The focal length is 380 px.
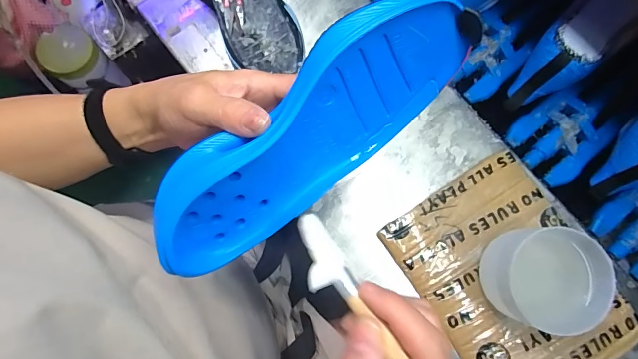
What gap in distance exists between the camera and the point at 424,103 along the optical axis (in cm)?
28.6

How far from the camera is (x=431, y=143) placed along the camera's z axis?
452 millimetres

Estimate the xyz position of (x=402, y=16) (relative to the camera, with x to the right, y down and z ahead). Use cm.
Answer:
(5.0, -9.9, 23.2)

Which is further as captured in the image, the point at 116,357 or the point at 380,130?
the point at 380,130

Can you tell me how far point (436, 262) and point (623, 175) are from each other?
0.227 meters

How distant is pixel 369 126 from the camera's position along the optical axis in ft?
0.942

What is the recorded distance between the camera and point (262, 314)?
41.8 cm

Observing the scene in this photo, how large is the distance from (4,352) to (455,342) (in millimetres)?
385

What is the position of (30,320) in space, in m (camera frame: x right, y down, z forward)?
(-0.149, 0.072, 0.191)

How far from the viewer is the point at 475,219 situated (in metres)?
0.427

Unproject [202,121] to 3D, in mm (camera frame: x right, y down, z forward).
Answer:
(-81, -40, 260)

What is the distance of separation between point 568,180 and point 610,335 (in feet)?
0.585

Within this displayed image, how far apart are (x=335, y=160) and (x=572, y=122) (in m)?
0.372

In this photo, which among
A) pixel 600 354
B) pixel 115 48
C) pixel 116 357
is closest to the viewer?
pixel 116 357

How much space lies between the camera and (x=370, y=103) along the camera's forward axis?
0.907 feet

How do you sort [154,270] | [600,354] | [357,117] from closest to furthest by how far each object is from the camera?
[357,117]
[154,270]
[600,354]

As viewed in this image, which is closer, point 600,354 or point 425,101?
point 425,101

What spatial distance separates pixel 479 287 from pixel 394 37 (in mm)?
292

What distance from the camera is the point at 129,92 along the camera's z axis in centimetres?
31.3

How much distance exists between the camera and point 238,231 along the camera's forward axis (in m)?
0.277

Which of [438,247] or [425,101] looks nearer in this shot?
[425,101]

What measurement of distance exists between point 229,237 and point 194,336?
103mm

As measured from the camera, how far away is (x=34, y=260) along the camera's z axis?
215 mm
